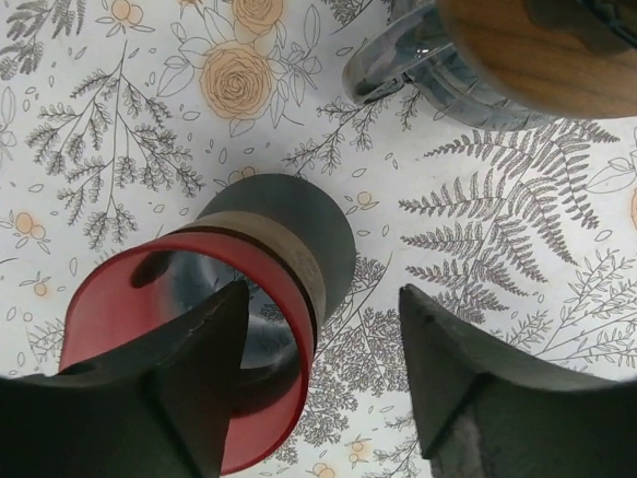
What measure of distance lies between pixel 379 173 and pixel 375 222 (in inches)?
1.07

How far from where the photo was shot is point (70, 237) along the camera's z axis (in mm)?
260

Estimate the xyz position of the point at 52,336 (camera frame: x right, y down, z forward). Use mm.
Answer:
(-172, 63, 276)

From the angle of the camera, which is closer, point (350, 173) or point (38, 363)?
point (350, 173)

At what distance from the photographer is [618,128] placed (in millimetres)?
211

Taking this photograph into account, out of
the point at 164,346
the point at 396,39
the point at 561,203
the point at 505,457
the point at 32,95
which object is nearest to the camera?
the point at 505,457

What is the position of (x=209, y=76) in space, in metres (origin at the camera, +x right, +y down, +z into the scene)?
(-0.059, -0.088, 0.229)

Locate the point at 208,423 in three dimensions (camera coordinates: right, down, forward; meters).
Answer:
(-0.026, 0.044, 0.101)

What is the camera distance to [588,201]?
0.220 meters

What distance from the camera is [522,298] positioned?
0.772 ft

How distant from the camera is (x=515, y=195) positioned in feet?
0.735

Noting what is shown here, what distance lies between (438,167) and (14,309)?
277 millimetres

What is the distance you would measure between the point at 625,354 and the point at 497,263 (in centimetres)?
9.2

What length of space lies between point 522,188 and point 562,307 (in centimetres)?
7.2

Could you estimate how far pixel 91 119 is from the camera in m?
0.242

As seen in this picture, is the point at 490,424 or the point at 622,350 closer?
the point at 490,424

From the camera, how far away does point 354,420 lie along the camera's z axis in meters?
0.264

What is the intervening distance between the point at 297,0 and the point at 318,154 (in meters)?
0.078

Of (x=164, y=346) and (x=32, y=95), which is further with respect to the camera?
(x=32, y=95)

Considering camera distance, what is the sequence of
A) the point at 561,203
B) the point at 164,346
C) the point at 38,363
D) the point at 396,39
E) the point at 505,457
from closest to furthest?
the point at 505,457, the point at 164,346, the point at 396,39, the point at 561,203, the point at 38,363

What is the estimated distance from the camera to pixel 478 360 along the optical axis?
81mm

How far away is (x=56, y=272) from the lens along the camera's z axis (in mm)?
266

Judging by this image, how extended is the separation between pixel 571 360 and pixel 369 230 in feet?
0.456
